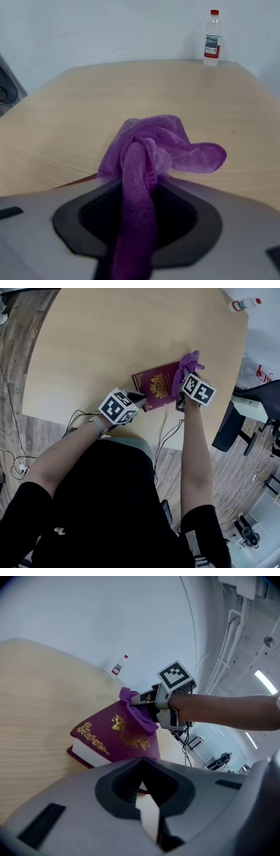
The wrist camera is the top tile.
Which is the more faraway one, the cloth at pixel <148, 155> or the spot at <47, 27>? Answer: the spot at <47, 27>
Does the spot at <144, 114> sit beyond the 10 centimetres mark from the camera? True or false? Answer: true
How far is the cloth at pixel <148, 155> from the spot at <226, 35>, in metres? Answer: 0.713 metres
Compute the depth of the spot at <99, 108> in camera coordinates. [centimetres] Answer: 30.8 centimetres
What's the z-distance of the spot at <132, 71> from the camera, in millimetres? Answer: 458 millimetres
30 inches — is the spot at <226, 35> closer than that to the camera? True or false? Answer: true
